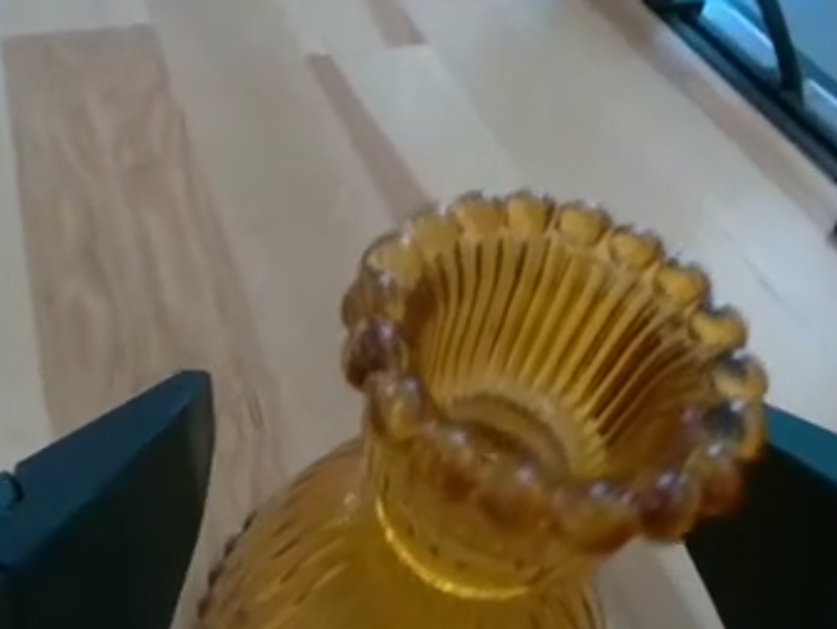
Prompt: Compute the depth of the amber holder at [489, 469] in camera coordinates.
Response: 64 mm, roughly.

